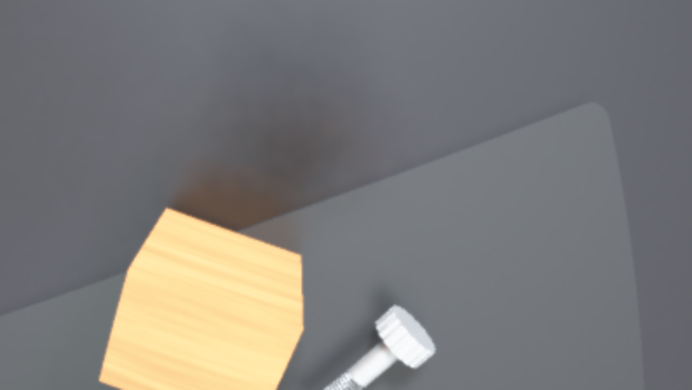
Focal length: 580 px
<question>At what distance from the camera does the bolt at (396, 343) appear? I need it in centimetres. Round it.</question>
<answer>Approx. 21 centimetres.</answer>
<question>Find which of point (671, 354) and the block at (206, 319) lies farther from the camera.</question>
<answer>Point (671, 354).</answer>
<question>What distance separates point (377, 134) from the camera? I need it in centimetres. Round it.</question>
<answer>Approx. 21 centimetres.</answer>
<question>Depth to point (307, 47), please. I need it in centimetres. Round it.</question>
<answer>Approx. 19 centimetres.</answer>
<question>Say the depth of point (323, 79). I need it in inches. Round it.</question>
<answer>Approx. 8 inches.</answer>
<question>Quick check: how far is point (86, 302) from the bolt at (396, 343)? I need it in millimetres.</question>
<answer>Approx. 123 millimetres.</answer>
